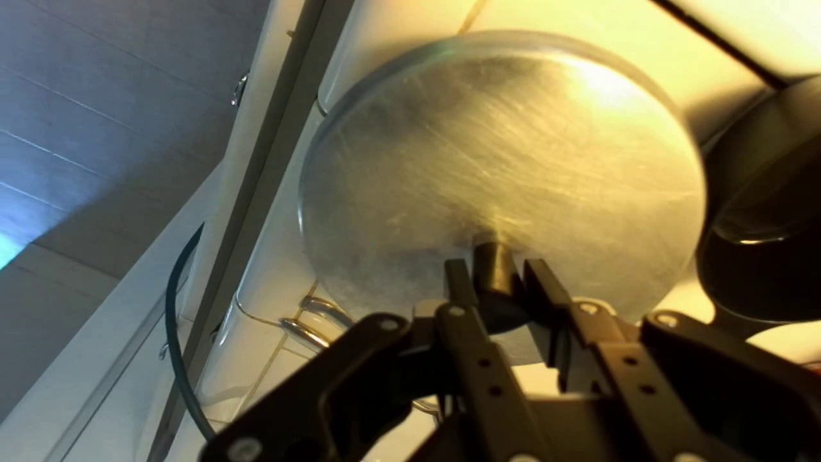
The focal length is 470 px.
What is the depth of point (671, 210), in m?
0.165
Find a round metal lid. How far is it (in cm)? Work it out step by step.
Pixel: (505, 136)
Opposite edges: (302, 172), (703, 177)
Size in pixels = √((703 - 302)² + (177 - 172)²) = 401 px
Real size ≈ 13.8 cm
Depth = focal length · real size / size in pixels = 470 · 13.8 / 401 = 16.2 cm
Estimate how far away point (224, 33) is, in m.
1.157
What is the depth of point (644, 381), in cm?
9.2
